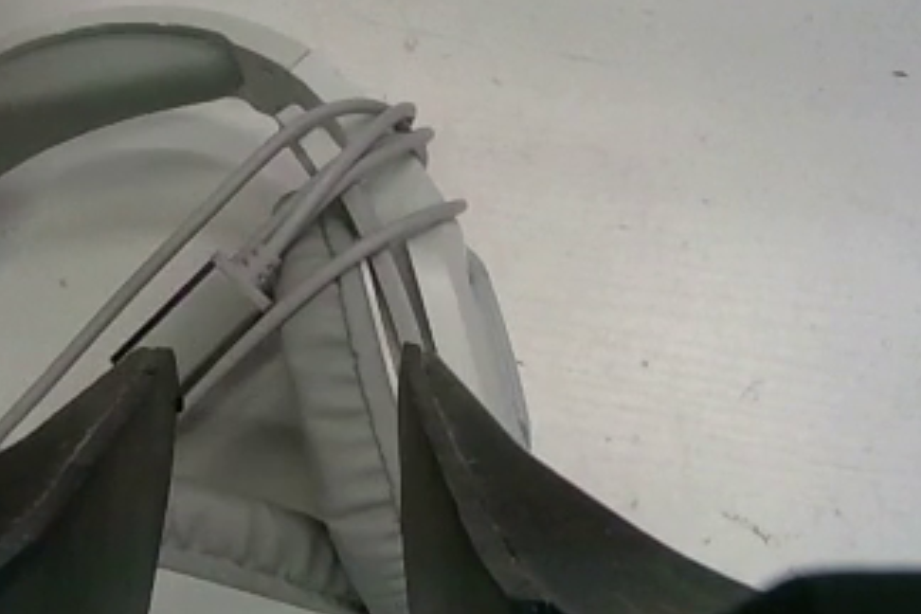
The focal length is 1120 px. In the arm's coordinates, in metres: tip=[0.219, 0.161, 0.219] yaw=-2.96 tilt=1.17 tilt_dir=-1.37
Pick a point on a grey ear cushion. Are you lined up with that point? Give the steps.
Grey ear cushion: at (339, 382)
Spot straight below the gripper: (327, 454)
Gap right in the image: about 0.003 m
Gap up in the image: about 0.016 m
Image right, in the arm's axes = (cos(yaw), sin(yaw)) = (cos(-2.96), sin(-2.96)) = (-0.984, -0.181)
Image up, in the arm's axes = (-sin(yaw), cos(yaw)) = (0.181, -0.984)
Move = gap right * image right + gap up * image up = 0.003 * (-0.984, -0.181) + 0.016 * (0.181, -0.984) = (0.000, -0.016) m
Target = tip + move = (0.219, 0.161) + (0.000, -0.016) = (0.219, 0.145) m
Length of the move = sqrt(0.000^2 + (-0.016)^2) = 0.016 m
Lined up (within 0.02 m)? 0.016 < 0.02, so yes
